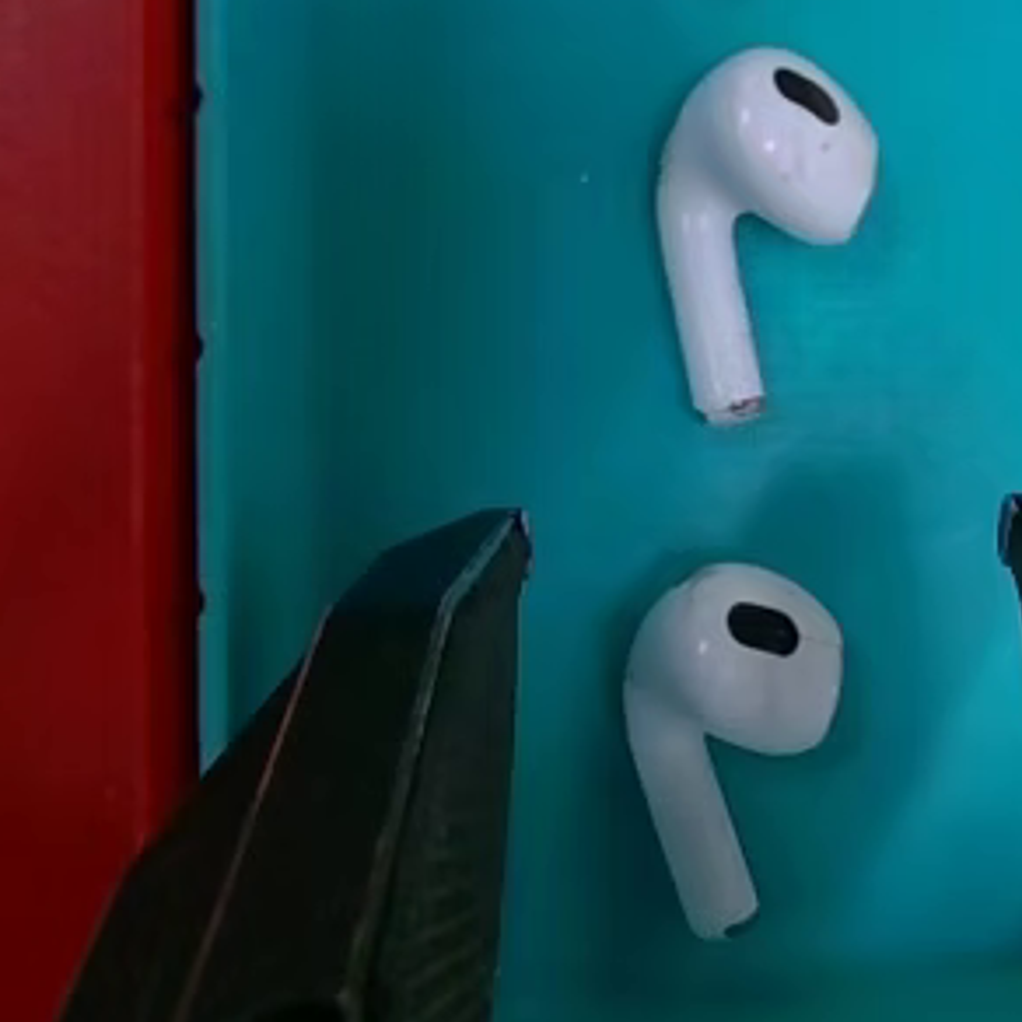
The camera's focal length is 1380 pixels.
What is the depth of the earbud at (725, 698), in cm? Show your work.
Actual size: about 2.7 cm
Edges: (664, 850), (775, 575)
Apparent size = sqrt((775 - 664)^2 + (850 - 575)^2) = 297 px
Distance = focal length * actual size / apparent size = 1380 * 2.7 / 297 = 12.5 cm
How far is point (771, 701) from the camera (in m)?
0.118
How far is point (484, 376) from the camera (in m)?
0.126
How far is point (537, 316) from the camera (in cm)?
12.7
